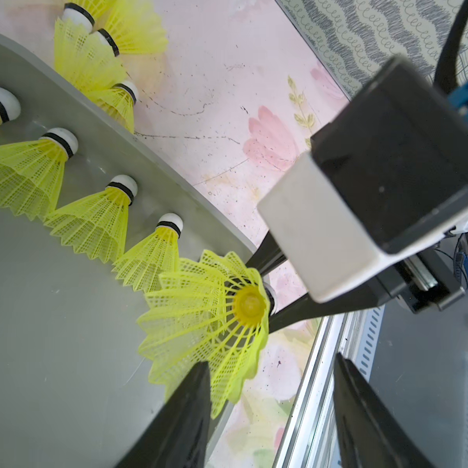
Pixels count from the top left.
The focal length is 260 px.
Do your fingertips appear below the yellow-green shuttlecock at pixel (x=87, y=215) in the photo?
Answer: yes
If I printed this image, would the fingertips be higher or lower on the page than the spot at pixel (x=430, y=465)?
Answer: higher
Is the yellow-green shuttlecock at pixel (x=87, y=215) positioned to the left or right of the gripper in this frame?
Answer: left
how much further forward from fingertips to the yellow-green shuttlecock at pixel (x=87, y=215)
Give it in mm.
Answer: roughly 132 mm
